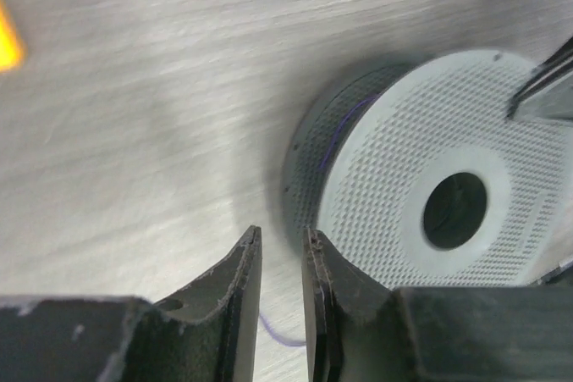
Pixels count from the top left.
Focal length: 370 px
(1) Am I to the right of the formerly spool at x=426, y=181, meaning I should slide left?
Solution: no
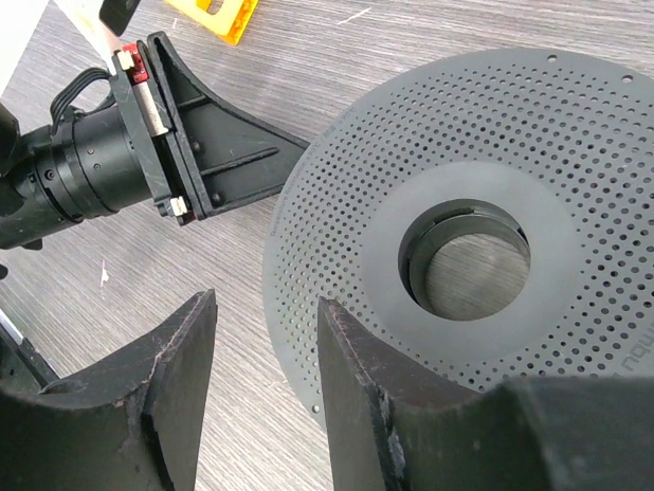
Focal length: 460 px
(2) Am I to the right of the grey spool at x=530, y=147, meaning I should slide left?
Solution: no
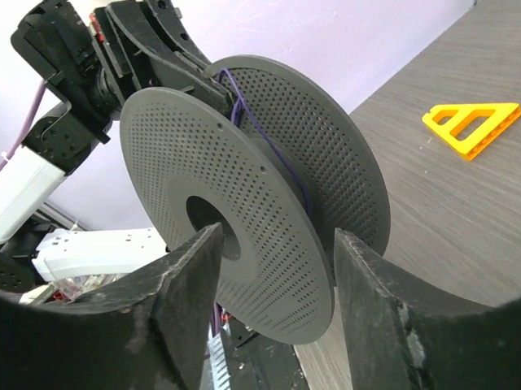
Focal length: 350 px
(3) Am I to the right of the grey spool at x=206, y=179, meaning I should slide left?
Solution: yes
